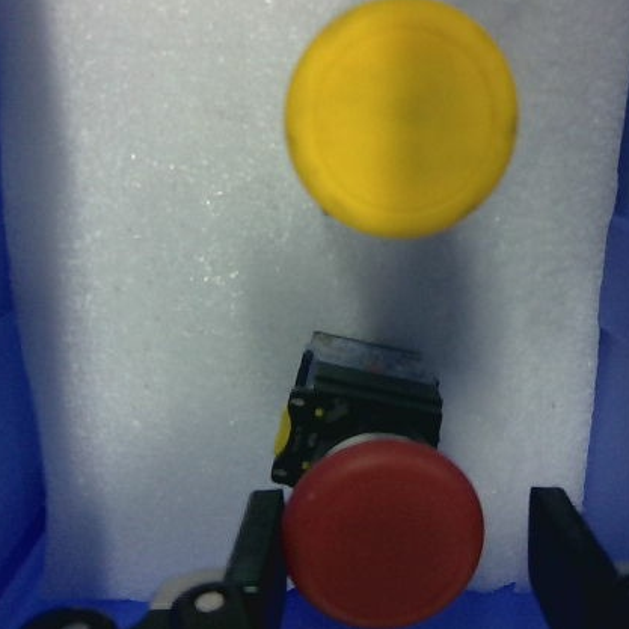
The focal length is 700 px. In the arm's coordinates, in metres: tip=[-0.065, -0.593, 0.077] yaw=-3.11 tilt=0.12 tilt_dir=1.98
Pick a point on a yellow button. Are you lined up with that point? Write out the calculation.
Yellow button: pixel (401, 101)
Spot straight below the gripper: (405, 528)
Gap right in the picture ≈ -0.004 m
Gap up in the picture ≈ 0.095 m
Picture right, in the arm's axes = (cos(yaw), sin(yaw)) = (cos(-3.11), sin(-3.11)) = (-1.000, -0.032)
Picture up, in the arm's axes = (-sin(yaw), cos(yaw)) = (0.032, -1.000)
Move = gap right · picture right + gap up · picture up = -0.004 · (-1.000, -0.032) + 0.095 · (0.032, -1.000) = (0.007, -0.095) m
Target = tip + move = (-0.065, -0.593) + (0.007, -0.095) = (-0.058, -0.688) m
Distance to move = √(0.007² + (-0.095)²) = 0.095 m
Lined up (within 0.02 m)? 0.095 ≥ 0.02, so no
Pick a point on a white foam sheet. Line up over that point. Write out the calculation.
White foam sheet: pixel (177, 261)
Spot straight below the gripper: (405, 528)
Gap right in the picture ≈ -0.057 m
Gap up in the picture ≈ 0.055 m
Picture right, in the arm's axes = (cos(yaw), sin(yaw)) = (cos(-3.11), sin(-3.11)) = (-1.000, -0.032)
Picture up, in the arm's axes = (-sin(yaw), cos(yaw)) = (0.032, -1.000)
Move = gap right · picture right + gap up · picture up = -0.057 · (-1.000, -0.032) + 0.055 · (0.032, -1.000) = (0.059, -0.053) m
Target = tip + move = (-0.065, -0.593) + (0.059, -0.053) = (-0.006, -0.646) m
Distance to move = √(0.059² + (-0.053)²) = 0.079 m
Lined up before the move (within 0.02 m)? 0.079 ≥ 0.02, so no
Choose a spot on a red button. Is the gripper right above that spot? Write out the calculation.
Red button: pixel (382, 521)
Spot straight below the gripper: (405, 528)
Gap right in the picture ≈ -0.007 m
Gap up in the picture ≈ 0.017 m
Picture right, in the arm's axes = (cos(yaw), sin(yaw)) = (cos(-3.11), sin(-3.11)) = (-1.000, -0.032)
Picture up, in the arm's axes = (-sin(yaw), cos(yaw)) = (0.032, -1.000)
Move = gap right · picture right + gap up · picture up = -0.007 · (-1.000, -0.032) + 0.017 · (0.032, -1.000) = (0.008, -0.017) m
Target = tip + move = (-0.065, -0.593) + (0.008, -0.017) = (-0.057, -0.610) m
Distance to move = √(0.008² + (-0.017)²) = 0.019 m
Lined up (within 0.02 m)? 0.019 < 0.02, so yes
